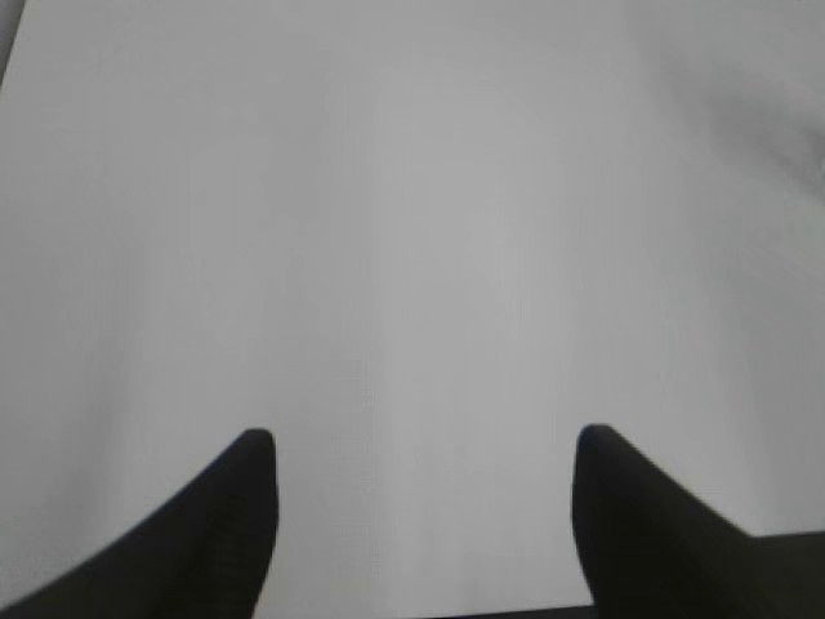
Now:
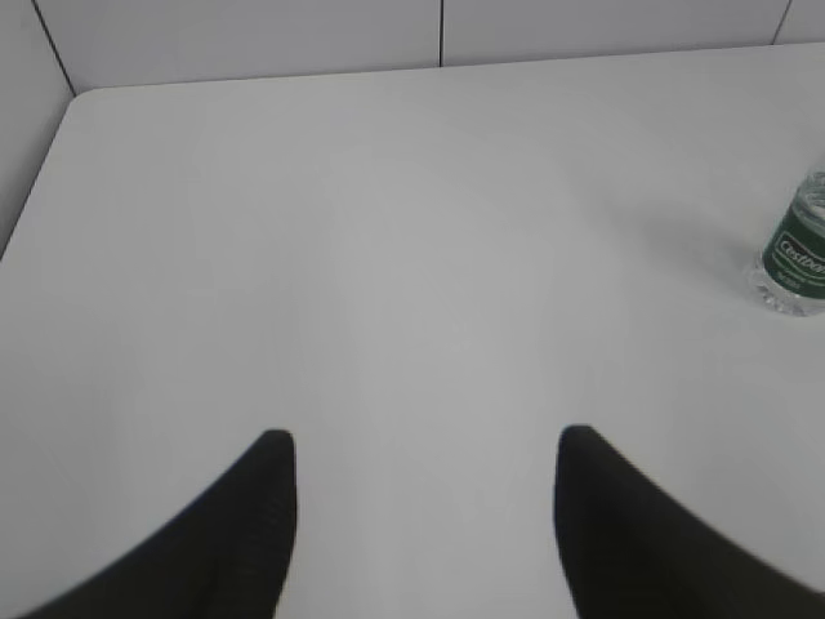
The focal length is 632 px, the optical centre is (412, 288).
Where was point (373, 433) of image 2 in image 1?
[395, 332]
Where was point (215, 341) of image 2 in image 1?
[227, 218]
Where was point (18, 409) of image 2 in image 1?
[23, 284]
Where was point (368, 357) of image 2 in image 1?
[392, 247]
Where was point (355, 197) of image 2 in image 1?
[382, 49]
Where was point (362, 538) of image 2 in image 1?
[381, 441]
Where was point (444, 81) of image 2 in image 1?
out of view
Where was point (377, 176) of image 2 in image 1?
[408, 21]
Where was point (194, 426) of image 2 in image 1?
[207, 313]
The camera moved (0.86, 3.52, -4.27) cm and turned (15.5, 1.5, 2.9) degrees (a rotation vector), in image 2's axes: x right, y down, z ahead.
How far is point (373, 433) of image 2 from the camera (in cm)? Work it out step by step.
In image 1: (395, 332)
Lens distortion: small
Corrected for the turn = (395, 332) rotated by (-15.5, -1.5, -2.9) degrees = (384, 513)
Shift in y = 513 - 433 = 80 px
Pixels from centre = 513 - 288 = 225 px
Depth = (focal length * move down - pixels from centre * move ahead) / shift = (632 * 3.52 - 225 * (-4.27)) / 80 = (2224.64 - (-960.75)) / 80 = 3185.39 / 80 = 39.8 cm
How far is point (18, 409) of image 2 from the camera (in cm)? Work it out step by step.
In image 1: (23, 284)
Lens distortion: small
Corrected for the turn = (23, 284) rotated by (-15.5, -1.5, -2.9) degrees = (-12, 482)
Shift in y = 482 - 409 = 73 px
Pixels from centre = 482 - 288 = 194 px
Depth = (focal length * move down - pixels from centre * move ahead) / shift = (632 * 3.52 - 194 * (-4.27)) / 73 = (2224.64 - (-828.38)) / 73 = 3053.02 / 73 = 41.8 cm
